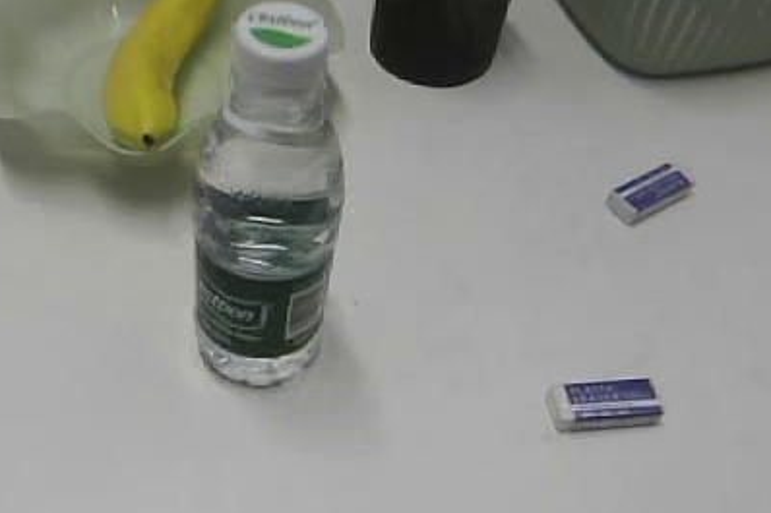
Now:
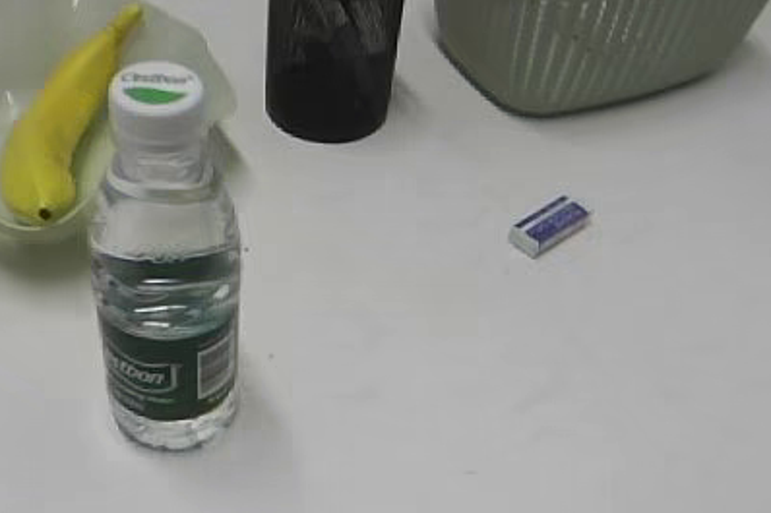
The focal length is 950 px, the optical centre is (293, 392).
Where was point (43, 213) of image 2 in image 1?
[146, 139]
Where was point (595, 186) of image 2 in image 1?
[700, 154]
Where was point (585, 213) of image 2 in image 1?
[688, 184]
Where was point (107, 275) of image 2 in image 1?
[207, 207]
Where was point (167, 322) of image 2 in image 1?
[264, 261]
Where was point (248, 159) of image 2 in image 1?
[347, 95]
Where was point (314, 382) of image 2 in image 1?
[396, 331]
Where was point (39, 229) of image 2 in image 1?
[141, 154]
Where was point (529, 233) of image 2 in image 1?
[628, 199]
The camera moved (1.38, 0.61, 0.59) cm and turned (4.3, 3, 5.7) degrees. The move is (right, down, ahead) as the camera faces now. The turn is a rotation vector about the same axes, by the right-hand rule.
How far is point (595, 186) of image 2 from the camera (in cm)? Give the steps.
Same point in image 1: (700, 154)
Lens distortion: small
Without the rotation = (700, 154) rotated by (-4.3, -3, -5.7) degrees = (615, 197)
Shift in x = 615 − 595 = 20 px
Pixels from centre = 615 − 293 = 322 px
Depth = (focal length × move right − pixels from centre × move ahead) ÷ shift = (950 × 1.38 − 322 × 0.59) ÷ 20 = (1311 − 189.98) ÷ 20 = 1121.02 ÷ 20 = 56.1 cm
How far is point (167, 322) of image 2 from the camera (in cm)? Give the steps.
Same point in image 1: (264, 261)
Lens distortion: small
Without the rotation = (264, 261) rotated by (-4.3, -3, -5.7) degrees = (205, 339)
Shift in x = 205 − 167 = 38 px
Pixels from centre = 205 − 293 = -88 px
Depth = (focal length × move right − pixels from centre × move ahead) ÷ shift = (950 × 1.38 − (-88) × 0.59) ÷ 38 = (1311 − (-51.92)) ÷ 38 = 1362.92 ÷ 38 = 35.9 cm
